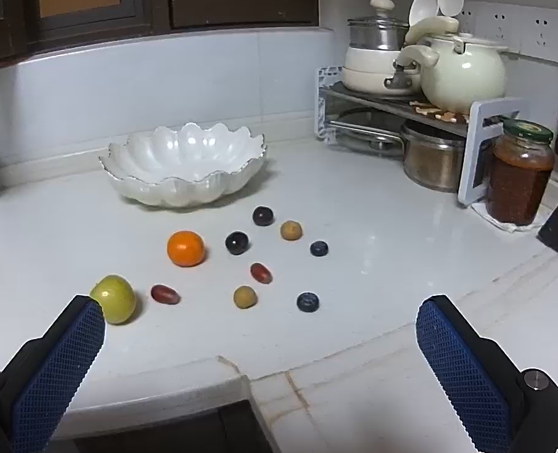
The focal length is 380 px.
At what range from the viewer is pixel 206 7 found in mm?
715

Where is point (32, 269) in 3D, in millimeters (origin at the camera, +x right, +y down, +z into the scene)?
(-319, 65, 422)

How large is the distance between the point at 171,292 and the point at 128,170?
13.73 inches

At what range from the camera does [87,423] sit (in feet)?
0.878

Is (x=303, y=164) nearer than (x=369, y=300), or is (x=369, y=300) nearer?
(x=369, y=300)

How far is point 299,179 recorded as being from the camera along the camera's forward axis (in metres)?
0.661

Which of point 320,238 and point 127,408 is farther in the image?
point 320,238

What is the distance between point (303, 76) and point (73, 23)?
55.3 centimetres

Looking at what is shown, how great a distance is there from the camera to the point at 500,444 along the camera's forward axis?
6.4 centimetres

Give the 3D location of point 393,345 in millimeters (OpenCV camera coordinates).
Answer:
(108, 113, 335)

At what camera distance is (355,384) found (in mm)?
299

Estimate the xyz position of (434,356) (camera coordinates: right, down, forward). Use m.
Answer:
(0.045, 0.039, 0.100)

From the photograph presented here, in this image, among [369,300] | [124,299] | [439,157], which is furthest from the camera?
[439,157]

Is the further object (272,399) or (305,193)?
(305,193)

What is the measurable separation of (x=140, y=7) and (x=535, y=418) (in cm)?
93.2

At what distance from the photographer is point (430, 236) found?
494 mm

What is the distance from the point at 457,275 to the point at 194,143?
1.761 ft

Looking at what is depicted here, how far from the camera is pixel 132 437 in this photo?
290 mm

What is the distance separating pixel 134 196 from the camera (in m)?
0.541

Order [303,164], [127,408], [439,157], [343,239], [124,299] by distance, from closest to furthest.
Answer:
1. [127,408]
2. [124,299]
3. [343,239]
4. [439,157]
5. [303,164]

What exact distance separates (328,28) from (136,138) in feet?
1.661

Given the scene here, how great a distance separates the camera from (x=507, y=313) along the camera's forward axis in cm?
35.5

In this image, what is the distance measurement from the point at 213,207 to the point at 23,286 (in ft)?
0.999
